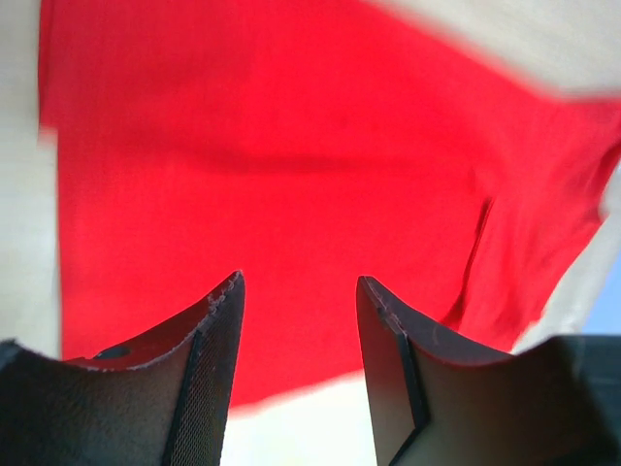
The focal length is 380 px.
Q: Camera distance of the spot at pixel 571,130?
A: Approximately 40.3cm.
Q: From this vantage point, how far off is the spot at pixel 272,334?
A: Approximately 31.7cm.
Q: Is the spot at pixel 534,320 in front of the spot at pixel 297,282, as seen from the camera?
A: No.
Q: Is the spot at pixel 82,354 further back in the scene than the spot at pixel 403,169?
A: No.
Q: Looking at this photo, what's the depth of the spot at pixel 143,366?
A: Approximately 6.1cm.
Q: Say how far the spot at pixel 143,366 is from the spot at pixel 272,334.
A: Approximately 26.3cm.
